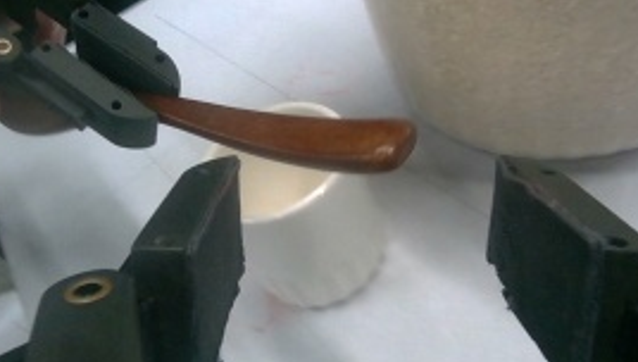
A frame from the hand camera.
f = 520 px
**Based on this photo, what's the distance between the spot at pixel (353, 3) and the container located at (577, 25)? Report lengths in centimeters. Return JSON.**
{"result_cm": 25.2}

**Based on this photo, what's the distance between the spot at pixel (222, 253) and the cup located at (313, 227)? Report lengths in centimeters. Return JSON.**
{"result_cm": 10.6}

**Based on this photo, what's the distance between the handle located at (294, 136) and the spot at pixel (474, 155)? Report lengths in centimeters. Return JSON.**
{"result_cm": 15.3}

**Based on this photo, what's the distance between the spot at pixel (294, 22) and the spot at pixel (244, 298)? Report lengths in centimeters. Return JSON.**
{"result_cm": 24.1}

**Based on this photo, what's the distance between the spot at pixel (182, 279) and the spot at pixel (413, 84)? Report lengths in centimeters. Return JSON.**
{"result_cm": 19.1}

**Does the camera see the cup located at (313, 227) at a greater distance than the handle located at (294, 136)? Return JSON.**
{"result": true}

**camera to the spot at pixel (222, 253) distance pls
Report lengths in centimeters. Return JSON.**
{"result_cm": 8.4}

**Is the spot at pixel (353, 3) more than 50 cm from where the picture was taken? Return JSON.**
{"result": false}

